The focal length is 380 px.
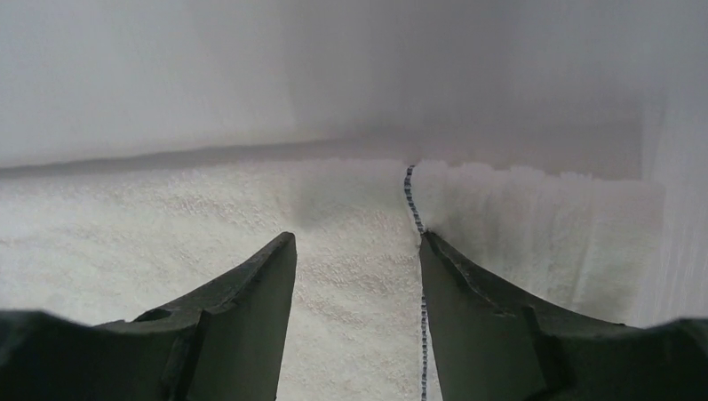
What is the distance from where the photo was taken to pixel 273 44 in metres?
0.13

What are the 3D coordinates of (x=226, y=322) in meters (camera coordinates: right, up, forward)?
(-0.024, -0.023, 0.074)

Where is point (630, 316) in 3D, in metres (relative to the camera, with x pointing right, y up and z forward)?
(0.099, -0.041, 0.134)

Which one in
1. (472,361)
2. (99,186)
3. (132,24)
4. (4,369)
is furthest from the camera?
(99,186)

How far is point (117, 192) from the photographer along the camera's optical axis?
19.7 centimetres

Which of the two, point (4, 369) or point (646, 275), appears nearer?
point (4, 369)

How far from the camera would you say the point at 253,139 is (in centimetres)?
15.3

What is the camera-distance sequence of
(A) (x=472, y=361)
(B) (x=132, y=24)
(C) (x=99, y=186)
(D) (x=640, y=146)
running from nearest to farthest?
(A) (x=472, y=361) < (D) (x=640, y=146) < (B) (x=132, y=24) < (C) (x=99, y=186)

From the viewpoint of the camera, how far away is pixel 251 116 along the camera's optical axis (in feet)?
0.49

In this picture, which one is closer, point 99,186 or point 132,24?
point 132,24

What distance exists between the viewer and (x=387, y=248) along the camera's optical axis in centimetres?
15.6

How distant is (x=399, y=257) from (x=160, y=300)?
0.520ft

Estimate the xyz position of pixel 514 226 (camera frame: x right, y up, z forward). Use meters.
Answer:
(0.056, -0.009, 0.133)

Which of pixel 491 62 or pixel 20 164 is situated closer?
pixel 491 62

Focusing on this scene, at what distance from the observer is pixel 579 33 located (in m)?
0.10

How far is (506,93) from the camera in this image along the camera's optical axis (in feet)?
0.37

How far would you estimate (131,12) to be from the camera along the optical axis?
0.476 feet

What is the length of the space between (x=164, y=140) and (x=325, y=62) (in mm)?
87

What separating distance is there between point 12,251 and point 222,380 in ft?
0.93

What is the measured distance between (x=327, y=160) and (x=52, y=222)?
0.19 m

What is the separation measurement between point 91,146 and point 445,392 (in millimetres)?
191

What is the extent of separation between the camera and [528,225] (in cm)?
13.1

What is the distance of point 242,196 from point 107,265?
0.409 feet
